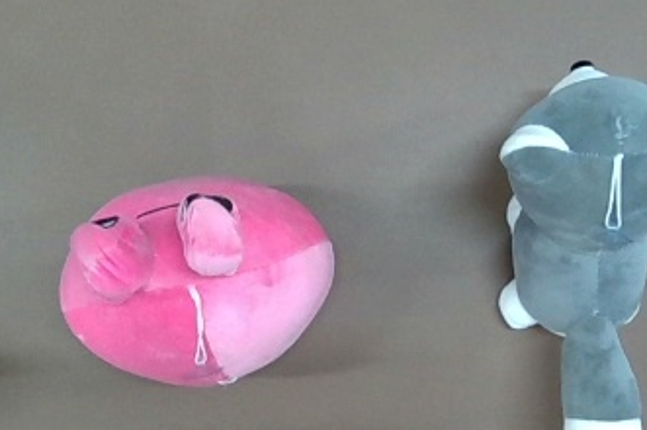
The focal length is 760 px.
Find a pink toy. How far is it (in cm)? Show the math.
Location: (192, 282)
Opposite edges: (61, 282), (331, 282)
Span in the image = 331 - 61 = 270 px
Actual span: about 18.0 cm
Distance = focal length * actual span / span in the image = 760 * 18.0 / 270 = 50.7 cm
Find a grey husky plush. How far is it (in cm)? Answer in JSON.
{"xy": [604, 155], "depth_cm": 45.3}
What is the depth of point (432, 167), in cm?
61.0
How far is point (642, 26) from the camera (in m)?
0.60
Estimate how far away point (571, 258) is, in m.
0.52
